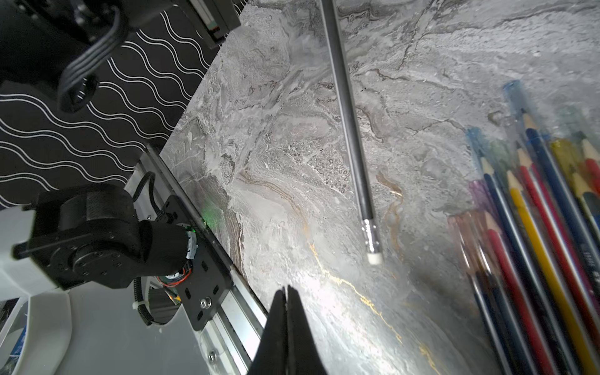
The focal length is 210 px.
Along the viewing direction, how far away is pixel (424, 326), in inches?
It's about 5.9 inches away.

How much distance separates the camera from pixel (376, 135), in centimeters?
20.9 centimeters from the camera.

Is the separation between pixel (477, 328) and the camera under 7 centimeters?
No.

